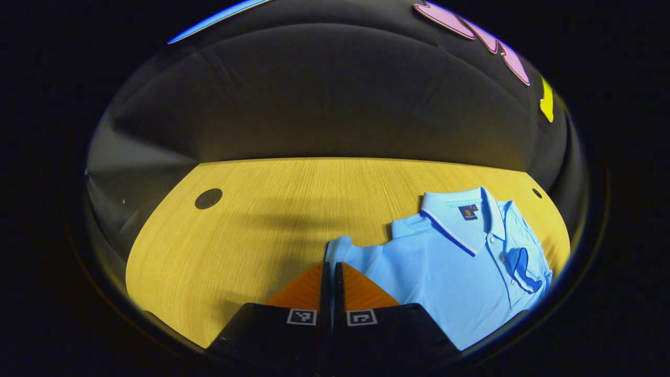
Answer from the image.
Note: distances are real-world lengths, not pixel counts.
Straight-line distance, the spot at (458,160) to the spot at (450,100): 174 mm.
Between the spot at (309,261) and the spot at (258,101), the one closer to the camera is the spot at (309,261).
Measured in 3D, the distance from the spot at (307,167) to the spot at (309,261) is 180 mm.
